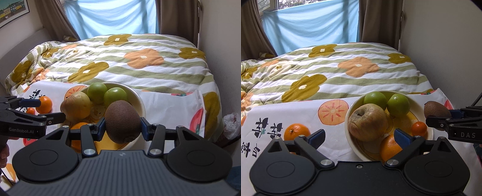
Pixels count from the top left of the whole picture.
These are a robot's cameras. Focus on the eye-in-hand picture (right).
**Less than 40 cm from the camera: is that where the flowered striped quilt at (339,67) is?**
no

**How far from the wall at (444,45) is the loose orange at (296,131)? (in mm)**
I get 1001 mm.

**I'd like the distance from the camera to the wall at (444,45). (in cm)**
58.2 cm or so.

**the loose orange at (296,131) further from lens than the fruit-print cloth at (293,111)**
no

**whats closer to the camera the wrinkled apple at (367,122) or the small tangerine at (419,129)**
The wrinkled apple is closer.

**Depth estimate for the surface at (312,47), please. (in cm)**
The depth is 102.5 cm.

